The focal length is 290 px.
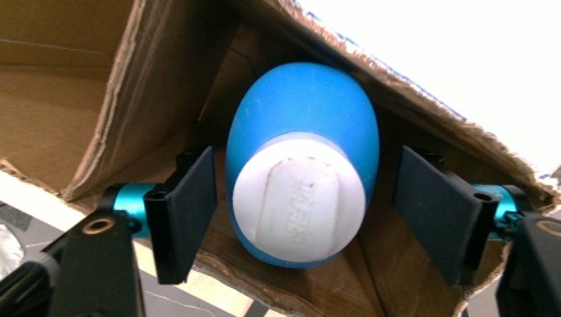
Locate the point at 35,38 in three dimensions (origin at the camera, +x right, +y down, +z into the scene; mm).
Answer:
(-143, -70, 167)

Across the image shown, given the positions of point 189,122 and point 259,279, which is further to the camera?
point 189,122

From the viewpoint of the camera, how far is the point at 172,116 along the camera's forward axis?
17.5 centimetres

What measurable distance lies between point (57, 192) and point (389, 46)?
239 millimetres

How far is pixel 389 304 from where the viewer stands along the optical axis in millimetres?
146

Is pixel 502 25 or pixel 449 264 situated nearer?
pixel 449 264

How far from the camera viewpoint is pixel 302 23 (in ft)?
0.276

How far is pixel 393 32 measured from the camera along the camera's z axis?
9.05 inches

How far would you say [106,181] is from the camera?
0.392 feet

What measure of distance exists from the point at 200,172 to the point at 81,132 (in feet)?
0.311

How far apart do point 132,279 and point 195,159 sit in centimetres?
4.6

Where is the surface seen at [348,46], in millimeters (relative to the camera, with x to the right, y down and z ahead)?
(20, -32, 83)

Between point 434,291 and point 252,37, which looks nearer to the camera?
point 434,291

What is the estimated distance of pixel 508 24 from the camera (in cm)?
22.2

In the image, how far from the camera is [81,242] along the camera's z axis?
59mm

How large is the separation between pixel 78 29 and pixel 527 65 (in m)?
0.340

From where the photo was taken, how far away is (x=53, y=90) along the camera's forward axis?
164 mm

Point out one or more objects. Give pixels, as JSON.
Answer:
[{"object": "blue bottle", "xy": [303, 161]}]
